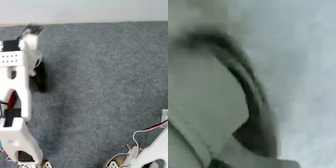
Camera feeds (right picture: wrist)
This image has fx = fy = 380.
> I'm checking: the spot at pixel (285, 19) further than 9 centimeters from the camera?
(a) Yes
(b) No
a
> Tell me the distance from the viewpoint to the spot at pixel (258, 8).
(a) 21.2 centimeters
(b) 10.6 centimeters
a
> In this photo, does the spot at pixel (296, 53) lie less than 40 centimeters from the point the shot was taken from?
(a) Yes
(b) No
a
